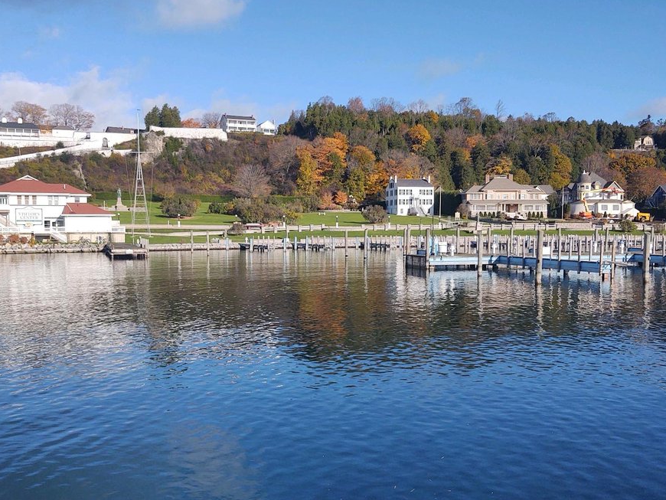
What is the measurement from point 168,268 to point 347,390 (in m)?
44.1

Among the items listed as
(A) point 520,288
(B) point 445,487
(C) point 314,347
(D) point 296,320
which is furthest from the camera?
(A) point 520,288

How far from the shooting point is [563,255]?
74.1 m

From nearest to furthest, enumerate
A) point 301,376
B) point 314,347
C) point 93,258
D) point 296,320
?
1. point 301,376
2. point 314,347
3. point 296,320
4. point 93,258

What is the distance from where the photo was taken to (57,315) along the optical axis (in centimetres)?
3382

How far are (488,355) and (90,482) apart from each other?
55.1ft

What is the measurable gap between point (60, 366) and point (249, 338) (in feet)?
27.6

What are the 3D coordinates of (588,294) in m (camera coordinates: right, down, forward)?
(17.84, 3.15, 45.29)

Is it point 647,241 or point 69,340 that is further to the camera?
point 647,241

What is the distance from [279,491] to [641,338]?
22.2 metres

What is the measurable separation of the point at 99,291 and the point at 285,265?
24802 millimetres

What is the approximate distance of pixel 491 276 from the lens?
58138mm

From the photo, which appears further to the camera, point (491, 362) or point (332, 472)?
point (491, 362)

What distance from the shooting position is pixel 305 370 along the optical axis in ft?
76.5

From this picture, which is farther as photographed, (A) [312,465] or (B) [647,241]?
(B) [647,241]

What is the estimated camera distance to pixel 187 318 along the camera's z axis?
33640mm

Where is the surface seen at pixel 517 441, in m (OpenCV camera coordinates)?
(4.68, 4.88, 16.29)

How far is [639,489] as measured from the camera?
13.6m

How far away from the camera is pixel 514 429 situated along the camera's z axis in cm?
1711

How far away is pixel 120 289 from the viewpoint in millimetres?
44633

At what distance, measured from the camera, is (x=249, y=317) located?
34.2 metres

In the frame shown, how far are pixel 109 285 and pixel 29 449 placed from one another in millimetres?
33426

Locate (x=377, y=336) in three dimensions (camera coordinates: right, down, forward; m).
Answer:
(2.03, 4.03, 29.58)
